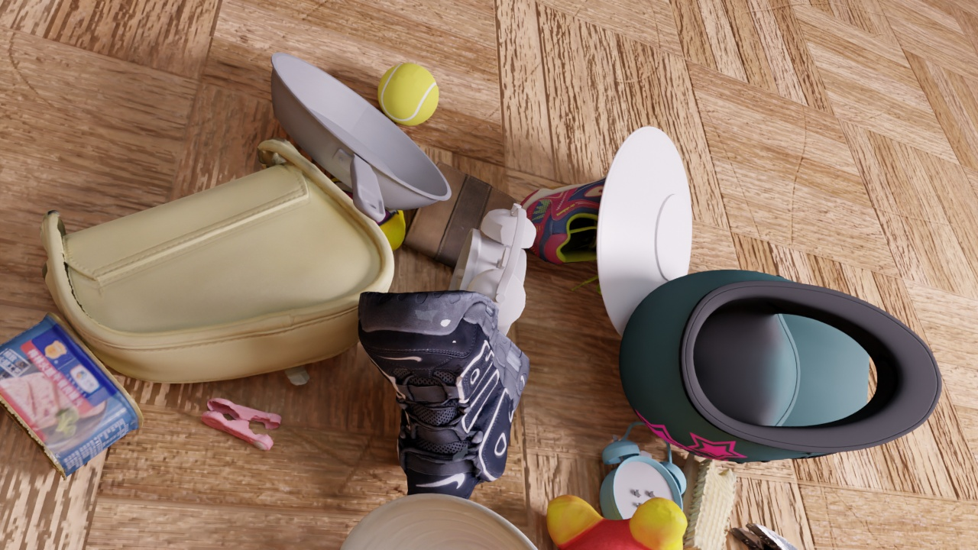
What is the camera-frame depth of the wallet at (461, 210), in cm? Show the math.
Opposite edges: (478, 178), (439, 262)
Physical span parallel to the image plane ≈ 9.5 cm
Span in pixels = √((478 − 439)² + (262 − 178)²) = 93 px
Focal length ≈ 700 px
Distance = focal length × physical span ÷ span in pixels = 700 × 9.5 ÷ 93 = 71.5 cm
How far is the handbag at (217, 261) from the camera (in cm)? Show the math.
Opposite edges: (68, 325), (375, 223)
Physical span parallel to the image plane ≈ 24.9 cm
Span in pixels = √((375 − 68)² + (325 − 223)²) = 324 px
Distance = focal length × physical span ÷ span in pixels = 700 × 24.9 ÷ 324 = 53.8 cm
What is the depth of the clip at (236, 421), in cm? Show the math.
Opposite edges: (201, 416), (273, 442)
Physical span parallel to the image plane ≈ 5.8 cm
Span in pixels = √((273 − 201)² + (442 − 416)²) = 77 px
Distance = focal length × physical span ÷ span in pixels = 700 × 5.8 ÷ 77 = 52.7 cm
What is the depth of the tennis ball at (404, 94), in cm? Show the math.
Opposite edges: (408, 62), (408, 126)
Physical span parallel to the image plane ≈ 6.8 cm
Span in pixels = 126 − 62 = 64 px
Distance = focal length × physical span ÷ span in pixels = 700 × 6.8 ÷ 64 = 74.4 cm
